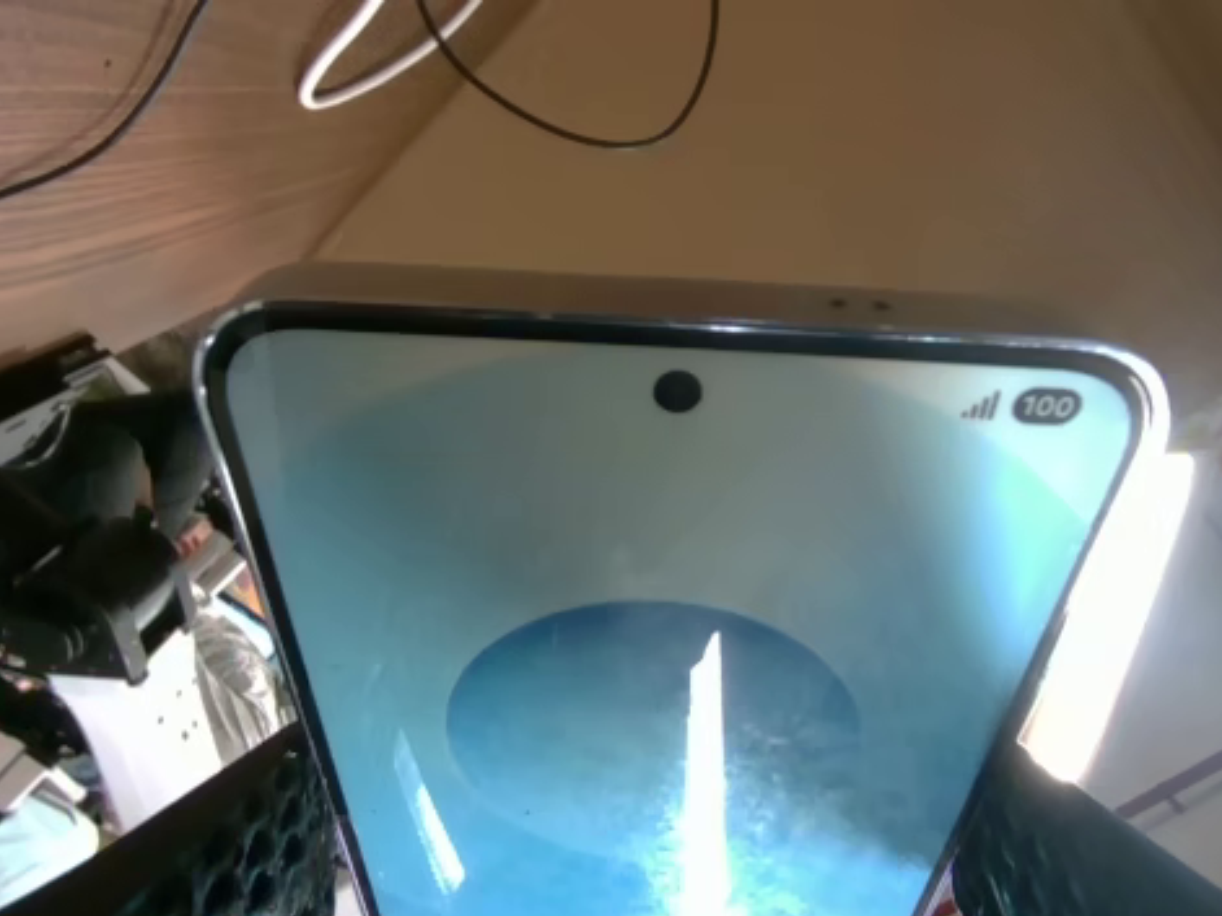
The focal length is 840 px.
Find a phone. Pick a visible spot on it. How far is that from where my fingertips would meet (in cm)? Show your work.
Where the fingertips would meet: pixel (642, 767), depth ≈ 9.5 cm
Phone: pixel (668, 556), depth ≈ 6.9 cm
Ahead = object depth - fingertip depth = 6.9 - 9.5 = -2.6 cm
Right of the fingertips ≈ 0.2 cm
Down from the fingertips ≈ -2.7 cm
Straight-line distance = √(ahead² + right² + down²) = √((-2.6)² + 0.2² + (-2.7)²) = 3.8 cm
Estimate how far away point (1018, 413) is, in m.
0.06
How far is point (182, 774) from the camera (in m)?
0.50
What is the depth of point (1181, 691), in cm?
238.7
